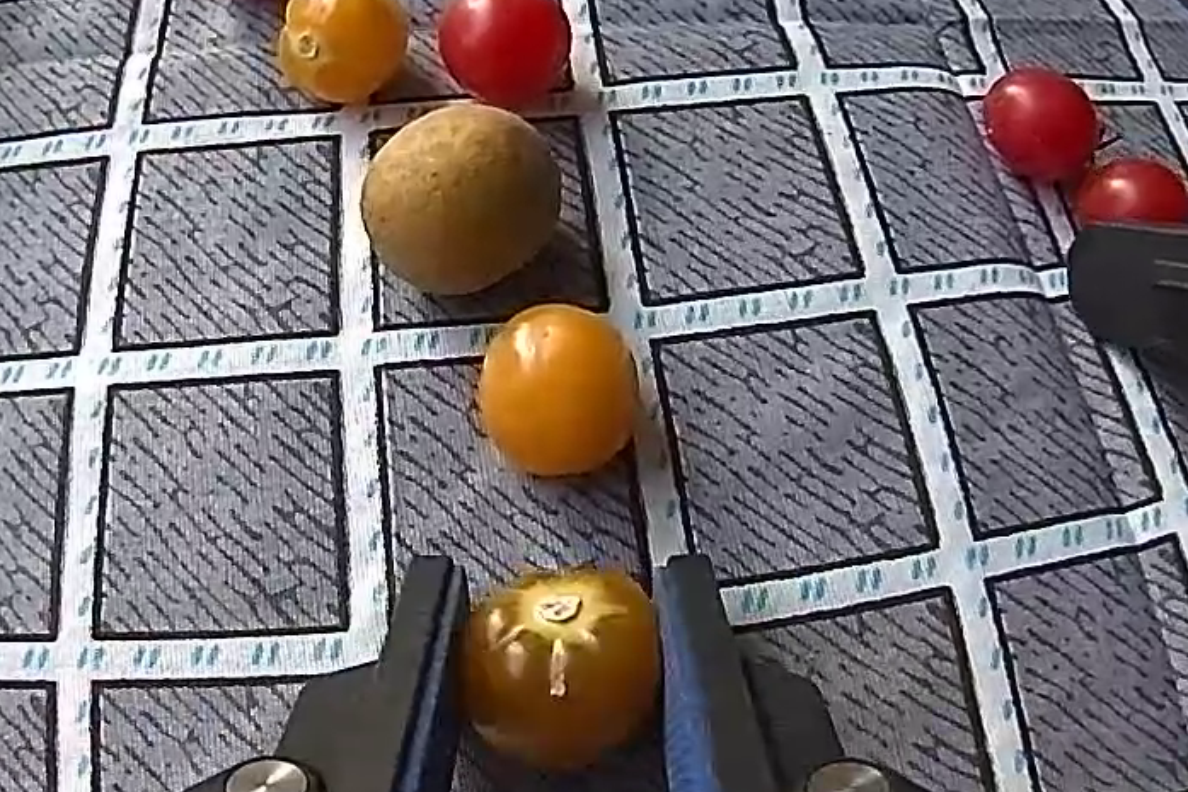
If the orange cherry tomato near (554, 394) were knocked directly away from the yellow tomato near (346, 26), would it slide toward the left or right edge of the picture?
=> right
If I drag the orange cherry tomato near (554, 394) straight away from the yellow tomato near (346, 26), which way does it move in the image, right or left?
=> right
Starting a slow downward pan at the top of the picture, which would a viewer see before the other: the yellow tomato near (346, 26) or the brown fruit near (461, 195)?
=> the yellow tomato
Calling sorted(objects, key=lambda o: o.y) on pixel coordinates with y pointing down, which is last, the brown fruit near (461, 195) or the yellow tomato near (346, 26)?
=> the brown fruit
